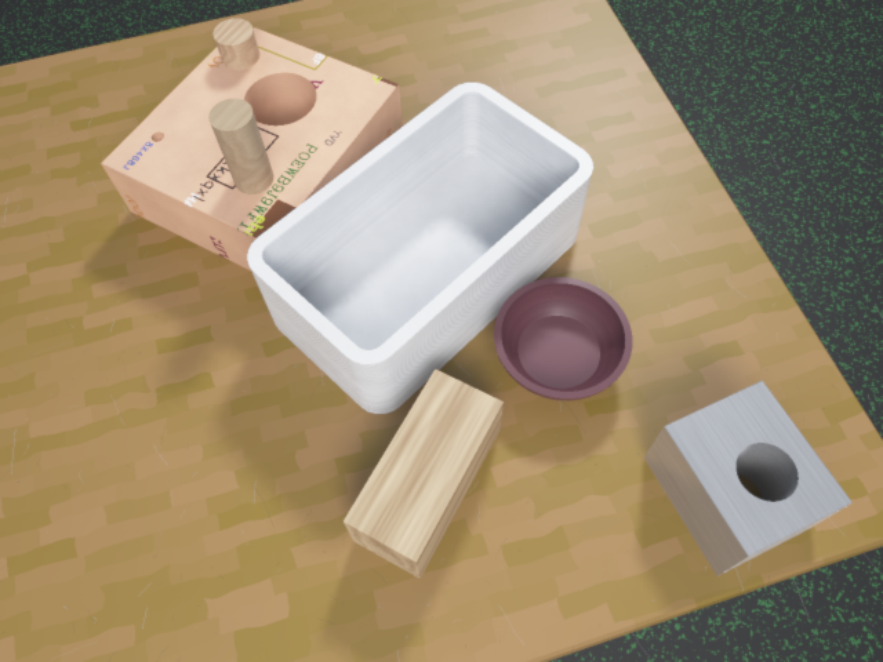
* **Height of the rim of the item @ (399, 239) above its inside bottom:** 62 millimeters
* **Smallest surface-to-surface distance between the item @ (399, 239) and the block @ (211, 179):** 4 millimeters
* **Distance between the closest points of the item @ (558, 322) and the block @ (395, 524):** 22 millimeters
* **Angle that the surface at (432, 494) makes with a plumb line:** 90 degrees
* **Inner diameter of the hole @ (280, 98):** 51 millimeters
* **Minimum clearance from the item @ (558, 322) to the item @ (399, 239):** 6 millimeters
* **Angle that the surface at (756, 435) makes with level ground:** 1 degree
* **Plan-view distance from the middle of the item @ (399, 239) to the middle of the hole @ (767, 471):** 238 millimeters
